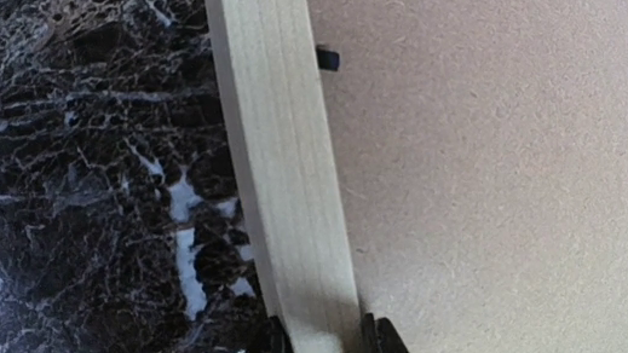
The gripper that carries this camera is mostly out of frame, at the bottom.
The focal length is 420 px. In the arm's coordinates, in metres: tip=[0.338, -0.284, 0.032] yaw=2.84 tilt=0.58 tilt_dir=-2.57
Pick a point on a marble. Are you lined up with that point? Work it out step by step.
Marble: pixel (99, 278)
Spot straight below the gripper: (326, 337)
Gap right in the image ≈ -0.054 m
Gap up in the image ≈ 0.013 m
Image right, in the arm's axes = (cos(yaw), sin(yaw)) = (cos(2.84), sin(2.84)) = (-0.955, 0.297)
Image up, in the arm's axes = (-sin(yaw), cos(yaw)) = (-0.297, -0.955)
Move = gap right * image right + gap up * image up = -0.054 * (-0.955, 0.297) + 0.013 * (-0.297, -0.955) = (0.048, -0.028) m
Target = tip + move = (0.338, -0.284) + (0.048, -0.028) = (0.386, -0.312) m
Distance to move = sqrt(0.048^2 + (-0.028)^2) = 0.056 m
Lined up (within 0.02 m)? 0.056 >= 0.02, so no
